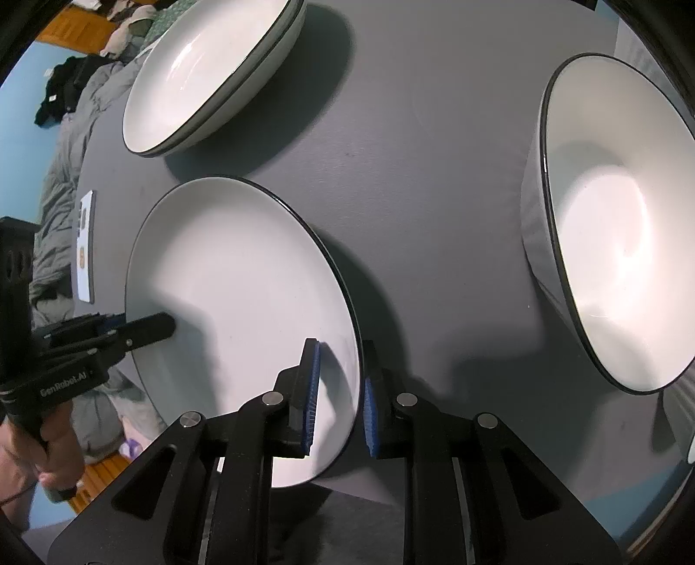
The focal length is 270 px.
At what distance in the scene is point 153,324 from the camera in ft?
0.494

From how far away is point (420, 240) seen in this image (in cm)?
11.4

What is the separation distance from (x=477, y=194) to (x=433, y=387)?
91mm

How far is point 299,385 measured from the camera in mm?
86

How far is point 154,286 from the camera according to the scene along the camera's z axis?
0.157m

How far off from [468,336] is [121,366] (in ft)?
1.124

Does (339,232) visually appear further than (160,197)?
No

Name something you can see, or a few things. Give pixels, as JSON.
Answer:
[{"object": "large deep bowl", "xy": [608, 226]}, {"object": "flat white card", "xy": [86, 247]}]

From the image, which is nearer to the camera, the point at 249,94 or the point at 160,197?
the point at 249,94

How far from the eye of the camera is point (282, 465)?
0.411 feet

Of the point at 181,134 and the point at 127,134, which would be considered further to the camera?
the point at 127,134

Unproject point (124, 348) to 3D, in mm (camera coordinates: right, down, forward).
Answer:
(-137, 42, 129)

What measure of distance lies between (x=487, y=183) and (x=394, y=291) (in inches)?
2.59

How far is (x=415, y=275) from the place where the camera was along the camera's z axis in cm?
11.6

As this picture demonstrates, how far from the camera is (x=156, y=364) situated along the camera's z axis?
159 millimetres

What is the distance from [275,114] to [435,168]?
0.098 metres

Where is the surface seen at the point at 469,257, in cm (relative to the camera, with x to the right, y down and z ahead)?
(5.7, -1.1, 10.6)

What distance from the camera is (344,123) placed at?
0.121 metres
